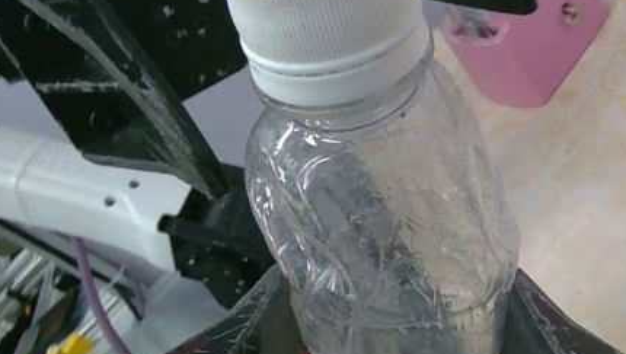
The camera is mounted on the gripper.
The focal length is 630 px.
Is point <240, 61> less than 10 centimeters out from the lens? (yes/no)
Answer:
No
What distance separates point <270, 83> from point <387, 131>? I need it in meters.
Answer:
Looks like 0.020 meters.
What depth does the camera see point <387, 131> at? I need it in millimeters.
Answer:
It's 104 millimeters away.
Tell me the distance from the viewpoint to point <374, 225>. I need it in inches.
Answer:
That's 4.3 inches.
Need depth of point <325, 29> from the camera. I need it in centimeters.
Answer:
About 9.1 centimeters.
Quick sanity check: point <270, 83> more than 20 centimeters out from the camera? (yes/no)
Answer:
No
